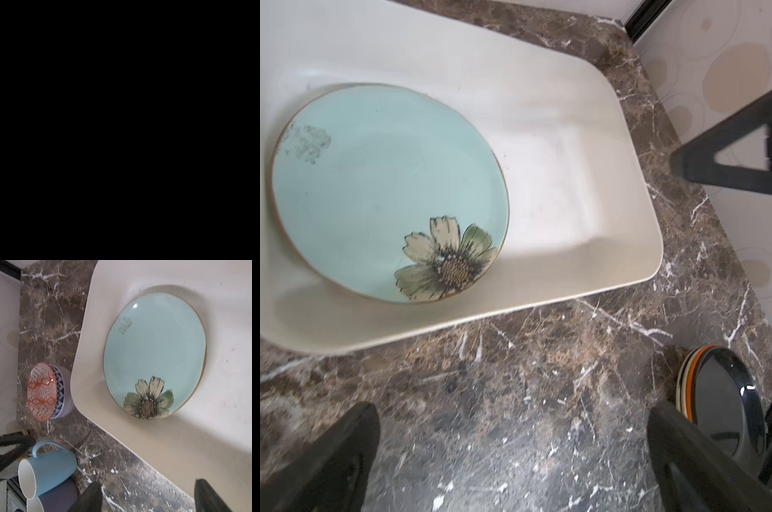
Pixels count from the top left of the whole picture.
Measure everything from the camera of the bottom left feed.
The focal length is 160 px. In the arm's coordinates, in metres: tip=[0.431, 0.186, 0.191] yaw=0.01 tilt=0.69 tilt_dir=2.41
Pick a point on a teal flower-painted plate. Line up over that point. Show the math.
Teal flower-painted plate: at (155, 353)
Spot straight below the gripper: (205, 432)
Offset right in the image ≈ -0.087 m
Offset up in the image ≈ 0.125 m
Image right, in the arm's axes = (cos(yaw), sin(yaw)) = (cos(0.01), sin(0.01)) = (1.000, 0.010)
Image up, in the arm's axes = (-sin(yaw), cos(yaw)) = (-0.010, 1.000)
Move = offset right · image right + offset up · image up = -0.087 · (1.000, 0.010) + 0.125 · (-0.010, 1.000) = (-0.088, 0.124) m
Goal = tip + move = (0.431, 0.186) + (-0.088, 0.124) = (0.343, 0.310) m
Distance to move = √((-0.088)² + 0.124²) = 0.152 m
Lined up before moving (within 0.02 m)? 0.152 ≥ 0.02, so no
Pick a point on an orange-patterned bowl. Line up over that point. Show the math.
Orange-patterned bowl: at (46, 391)
Spot straight below the gripper: (205, 432)
Offset right in the image ≈ -0.366 m
Offset up in the image ≈ 0.063 m
Image right, in the arm's axes = (cos(yaw), sin(yaw)) = (cos(0.01), sin(0.01)) = (1.000, 0.010)
Image up, in the arm's axes = (-sin(yaw), cos(yaw)) = (-0.010, 1.000)
Move = offset right · image right + offset up · image up = -0.366 · (1.000, 0.010) + 0.063 · (-0.010, 1.000) = (-0.367, 0.059) m
Goal = tip + move = (0.431, 0.186) + (-0.367, 0.059) = (0.064, 0.245) m
Distance to move = √((-0.367)² + 0.059²) = 0.372 m
Lined up before moving (within 0.02 m)? 0.372 ≥ 0.02, so no
